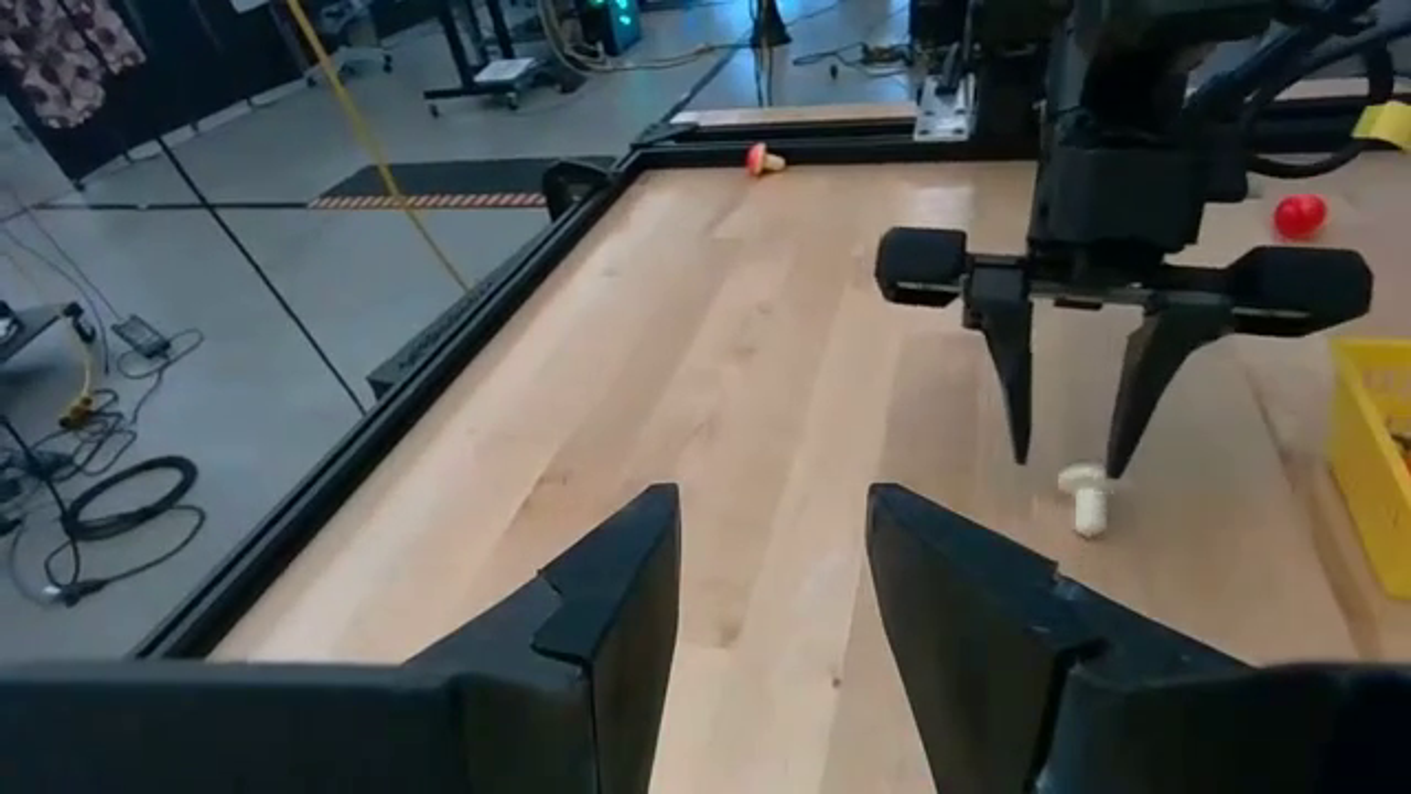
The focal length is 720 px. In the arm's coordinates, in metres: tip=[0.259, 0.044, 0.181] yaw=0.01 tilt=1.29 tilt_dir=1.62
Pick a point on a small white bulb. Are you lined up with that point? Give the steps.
Small white bulb: pixel (1088, 497)
Where the gripper would land, going straight down: below the picture
Error right in the picture ~ 0.146 m
Error up in the picture ~ 0.170 m
Picture right, in the arm's axes = (cos(yaw), sin(yaw)) = (cos(0.01), sin(0.01)) = (1.000, 0.010)
Picture up, in the arm's axes = (-sin(yaw), cos(yaw)) = (-0.010, 1.000)
Move = error right * picture right + error up * picture up = 0.146 * (1.000, 0.010) + 0.170 * (-0.010, 1.000) = (0.144, 0.171) m
Goal = tip + move = (0.259, 0.044) + (0.144, 0.171) = (0.403, 0.215) m
Distance to move = sqrt(0.144**2 + 0.171**2) = 0.224 m
Lined up (within 0.02 m)? 0.224 >= 0.02, so no
